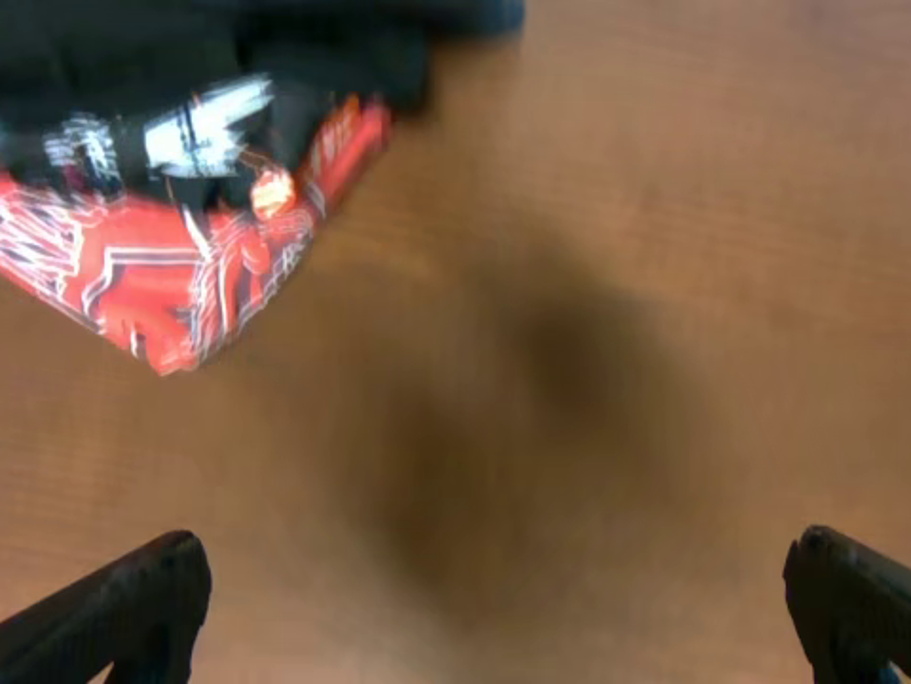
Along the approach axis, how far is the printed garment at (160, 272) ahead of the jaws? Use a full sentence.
Measured along the approach axis, the fingertips are short of the printed garment at (160, 272) by 7.9 in.
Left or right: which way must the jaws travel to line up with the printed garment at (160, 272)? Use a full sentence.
Relative to the end effector, the printed garment at (160, 272) falls on the left.
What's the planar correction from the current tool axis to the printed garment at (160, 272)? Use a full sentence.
The alignment correction needed for the printed garment at (160, 272) in the gripper's own frame is 6.2 in left and 1.0 in down.
